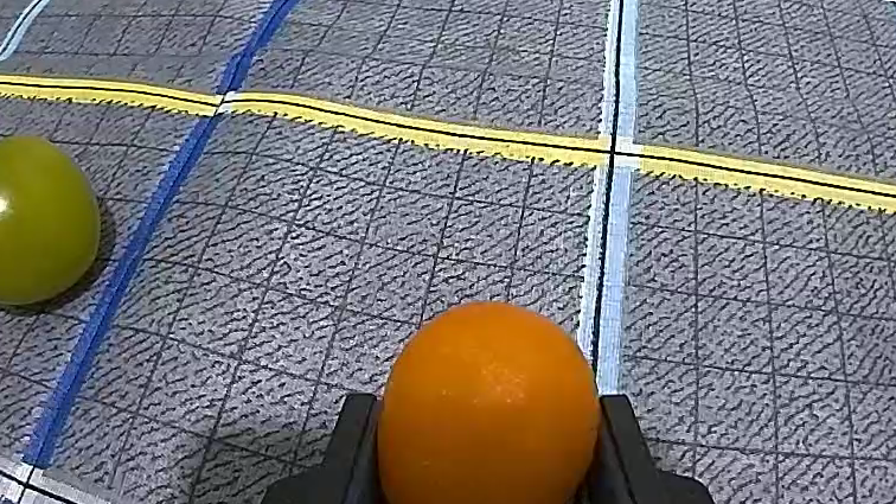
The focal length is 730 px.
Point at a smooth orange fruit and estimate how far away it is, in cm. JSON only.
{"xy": [486, 425], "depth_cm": 9.7}
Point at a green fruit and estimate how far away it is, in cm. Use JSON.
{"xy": [21, 221], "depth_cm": 12.8}
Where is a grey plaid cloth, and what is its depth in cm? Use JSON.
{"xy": [727, 19], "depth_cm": 21.1}
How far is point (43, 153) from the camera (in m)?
0.134
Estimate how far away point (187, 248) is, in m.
0.154
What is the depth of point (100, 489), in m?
0.117
